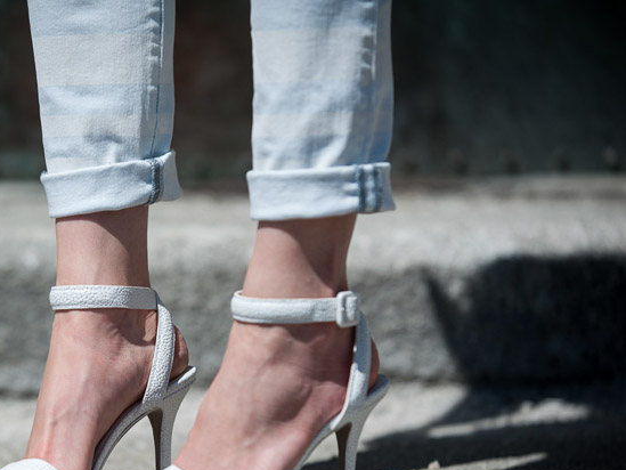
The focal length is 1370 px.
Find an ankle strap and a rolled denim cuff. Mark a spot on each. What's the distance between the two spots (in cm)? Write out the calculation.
Ankle strap: at (298, 309), depth ≈ 96.9 cm
Rolled denim cuff: at (319, 192), depth ≈ 95.2 cm
Difference in the image plane ≈ 8.3 cm
Depth difference = 96.9 - 95.2 = 1.7 cm
Straight-line distance = √(difference in the image plane² + depth difference²) = √(8.3² + 1.7²) = 8.5 cm
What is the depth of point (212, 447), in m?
0.97
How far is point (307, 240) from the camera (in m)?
0.97
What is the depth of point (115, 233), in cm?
106.1
